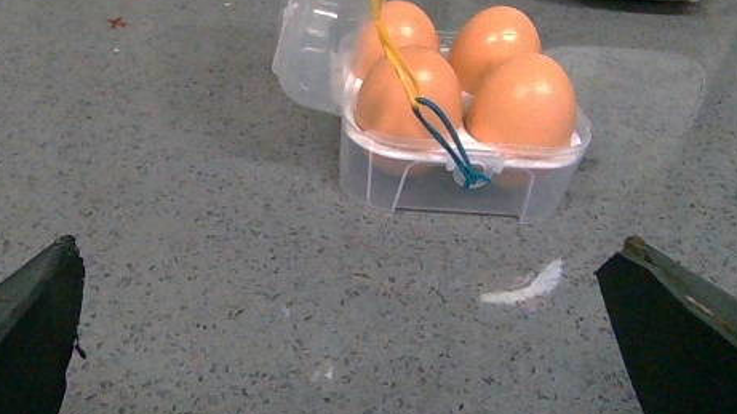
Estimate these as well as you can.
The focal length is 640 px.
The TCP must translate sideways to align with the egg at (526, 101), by 0.084 m to the right.
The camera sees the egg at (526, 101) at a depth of 0.244 m.
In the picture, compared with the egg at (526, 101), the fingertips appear lower.
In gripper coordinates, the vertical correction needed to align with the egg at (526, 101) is 0.044 m down.
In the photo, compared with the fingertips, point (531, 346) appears lower.
